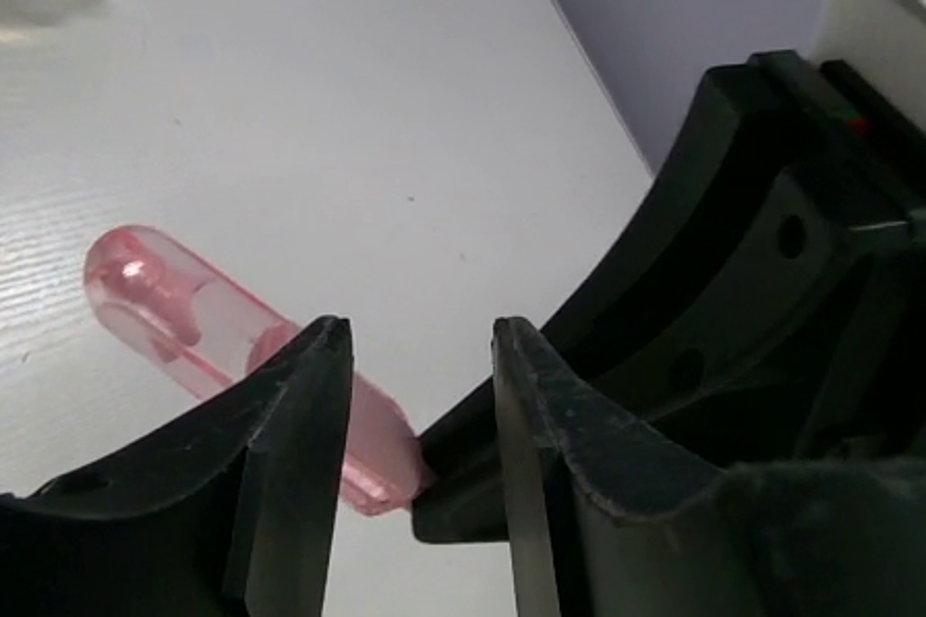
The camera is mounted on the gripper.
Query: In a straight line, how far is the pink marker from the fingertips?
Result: The gap is 4.7 cm.
